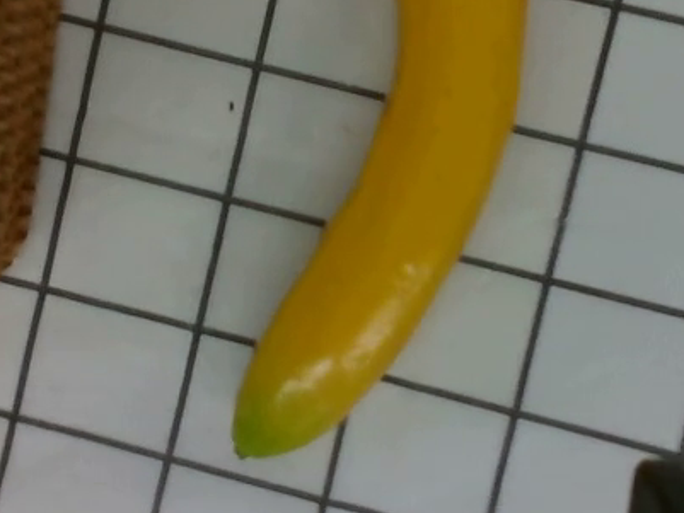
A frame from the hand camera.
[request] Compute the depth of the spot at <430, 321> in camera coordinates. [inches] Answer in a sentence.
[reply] From the lens, the spot at <430, 321> is about 12.5 inches away.
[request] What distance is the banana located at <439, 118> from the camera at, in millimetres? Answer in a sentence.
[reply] In this image, the depth of the banana located at <439, 118> is roughly 280 millimetres.
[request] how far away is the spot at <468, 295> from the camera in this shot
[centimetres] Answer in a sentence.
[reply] In this image, the depth of the spot at <468, 295> is roughly 31.7 centimetres.
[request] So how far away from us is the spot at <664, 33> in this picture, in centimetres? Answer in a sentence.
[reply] The estimated depth of the spot at <664, 33> from the camera is 31.1 centimetres.
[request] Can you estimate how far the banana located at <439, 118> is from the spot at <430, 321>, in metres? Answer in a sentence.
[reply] The Euclidean distance from the spot at <430, 321> to the banana located at <439, 118> measures 0.069 metres.
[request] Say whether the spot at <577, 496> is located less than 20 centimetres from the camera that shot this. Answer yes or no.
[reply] no
